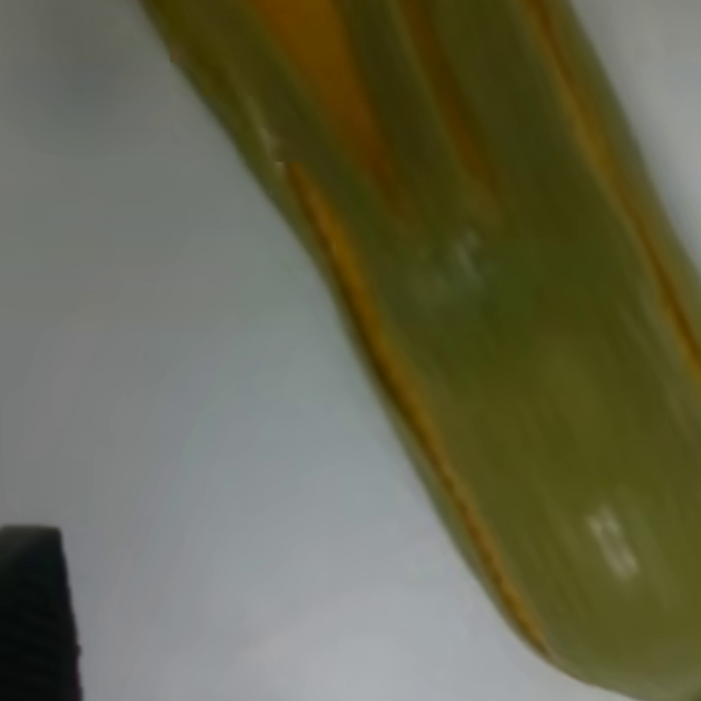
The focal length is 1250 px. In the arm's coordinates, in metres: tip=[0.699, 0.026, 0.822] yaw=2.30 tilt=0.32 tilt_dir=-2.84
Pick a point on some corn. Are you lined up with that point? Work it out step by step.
Corn: at (523, 337)
Where the gripper would land: (485, 501)
Gap right in the picture: about 0.005 m
Gap up in the picture: about 0.022 m
Picture right, in the arm's axes = (cos(yaw), sin(yaw)) = (cos(2.30), sin(2.30)) = (-0.666, 0.746)
Picture up, in the arm's axes = (-sin(yaw), cos(yaw)) = (-0.746, -0.666)
Move = gap right * picture right + gap up * picture up = 0.005 * (-0.666, 0.746) + 0.022 * (-0.746, -0.666) = (-0.020, -0.011) m
New position = tip + move = (0.699, 0.026) + (-0.020, -0.011) = (0.679, 0.015) m
Length of the move = sqrt((-0.020)^2 + (-0.011)^2) = 0.023 m
Lined up (within 0.02 m)? 0.023 >= 0.02, so no
